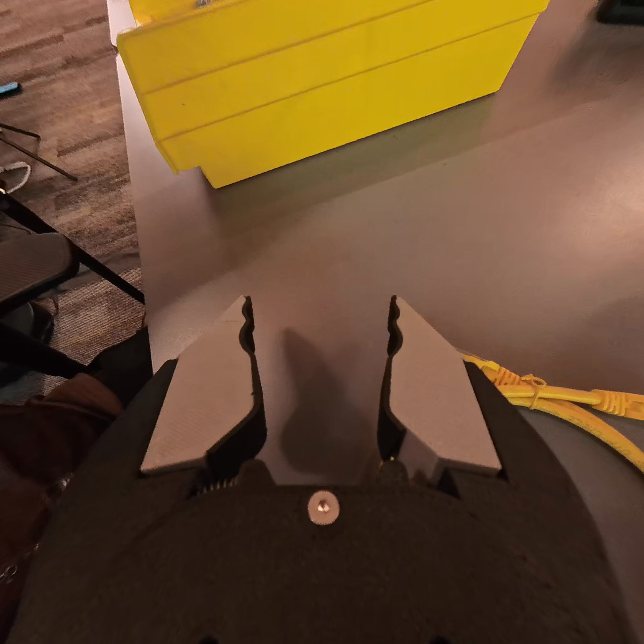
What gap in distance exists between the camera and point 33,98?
1.833 meters

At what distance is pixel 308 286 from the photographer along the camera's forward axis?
0.610 ft

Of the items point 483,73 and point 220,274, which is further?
point 483,73

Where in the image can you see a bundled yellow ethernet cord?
(543,400)

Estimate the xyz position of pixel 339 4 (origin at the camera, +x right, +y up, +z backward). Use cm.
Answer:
(0.9, 17.5, -14.8)

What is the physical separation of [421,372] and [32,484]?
0.317m

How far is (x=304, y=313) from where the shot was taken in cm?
17.9

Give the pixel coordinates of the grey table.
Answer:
(453, 216)

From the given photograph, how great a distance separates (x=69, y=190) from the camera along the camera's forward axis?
1.424 meters

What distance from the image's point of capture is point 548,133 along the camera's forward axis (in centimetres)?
21.6

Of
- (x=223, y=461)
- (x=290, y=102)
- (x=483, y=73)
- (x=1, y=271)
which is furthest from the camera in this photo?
(x=1, y=271)

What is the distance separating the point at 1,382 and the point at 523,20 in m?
1.587

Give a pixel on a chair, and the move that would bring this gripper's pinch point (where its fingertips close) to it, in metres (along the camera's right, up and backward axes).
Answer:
(31,265), offset (-0.320, 0.049, -0.146)

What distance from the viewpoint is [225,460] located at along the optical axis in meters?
0.065

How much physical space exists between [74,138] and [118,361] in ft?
6.812

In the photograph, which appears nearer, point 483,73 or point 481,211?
point 481,211

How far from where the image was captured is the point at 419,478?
68 mm

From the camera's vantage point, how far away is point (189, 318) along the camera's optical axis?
0.186 metres

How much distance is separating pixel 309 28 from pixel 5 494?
1.235 ft

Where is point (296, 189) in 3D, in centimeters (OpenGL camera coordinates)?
(-2.1, 10.8, -22.1)

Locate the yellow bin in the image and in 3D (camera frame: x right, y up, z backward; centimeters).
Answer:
[313,87], at (-0.5, 15.7, -18.0)
